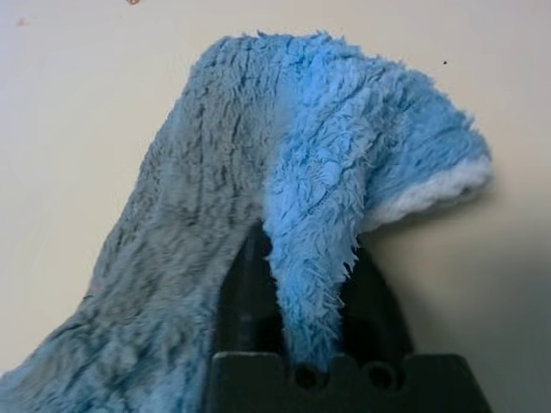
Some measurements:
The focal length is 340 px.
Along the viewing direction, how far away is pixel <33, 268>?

134 mm

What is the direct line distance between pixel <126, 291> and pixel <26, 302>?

48 mm

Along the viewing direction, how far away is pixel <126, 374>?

99 mm

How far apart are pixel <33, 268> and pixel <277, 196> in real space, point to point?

106 mm

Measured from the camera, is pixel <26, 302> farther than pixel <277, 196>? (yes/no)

yes

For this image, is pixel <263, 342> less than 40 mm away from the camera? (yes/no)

no

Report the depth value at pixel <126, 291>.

114 mm

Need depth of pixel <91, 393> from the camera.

97 mm

